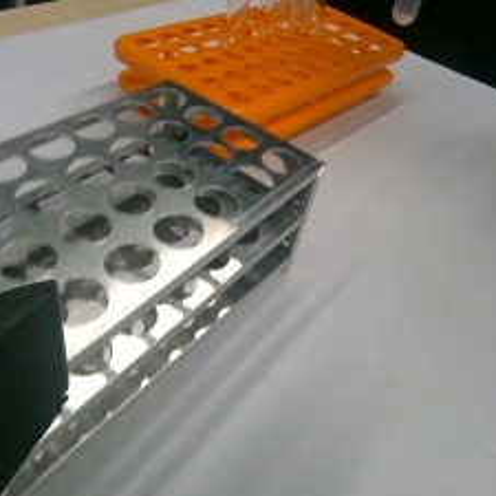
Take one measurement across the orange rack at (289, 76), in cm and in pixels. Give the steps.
Real span ≈ 22.1 cm
Opposite edges: (122, 85), (386, 65)
Apparent span = sqrt((386 - 122)^2 + (85 - 65)^2) = 265 px
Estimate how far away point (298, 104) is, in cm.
34.1
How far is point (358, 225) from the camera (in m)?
0.32
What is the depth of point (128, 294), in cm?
15.5
